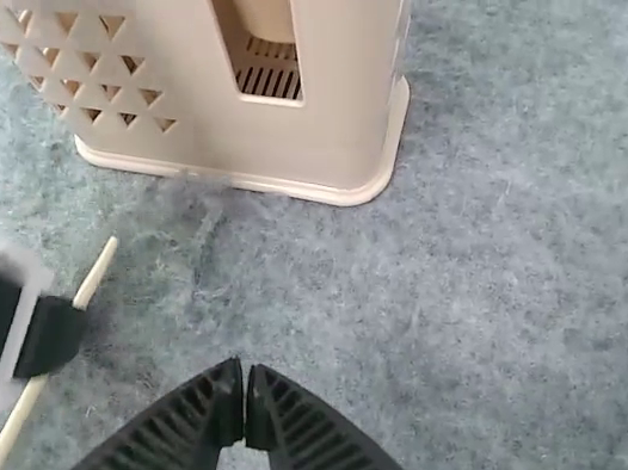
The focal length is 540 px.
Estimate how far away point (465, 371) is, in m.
0.183
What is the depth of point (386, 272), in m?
0.198
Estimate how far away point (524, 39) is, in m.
0.228
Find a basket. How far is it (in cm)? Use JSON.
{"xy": [247, 119], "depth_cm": 17.9}
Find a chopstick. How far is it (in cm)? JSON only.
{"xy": [8, 431], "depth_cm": 19.7}
